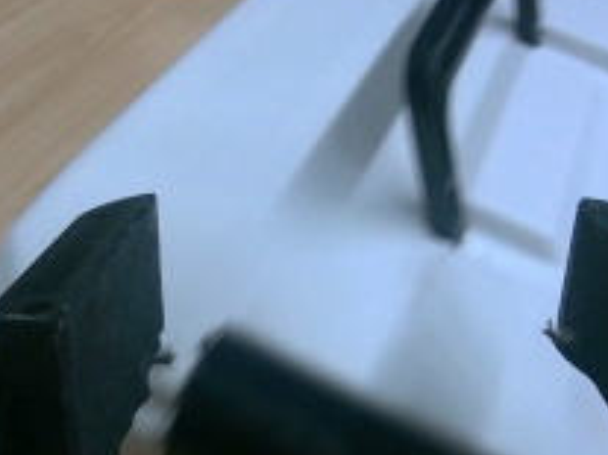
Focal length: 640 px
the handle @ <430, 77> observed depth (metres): 0.134
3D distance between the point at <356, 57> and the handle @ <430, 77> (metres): 0.067
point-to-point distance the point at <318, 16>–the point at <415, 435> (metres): 0.139
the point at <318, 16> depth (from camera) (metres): 0.205
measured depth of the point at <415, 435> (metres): 0.118
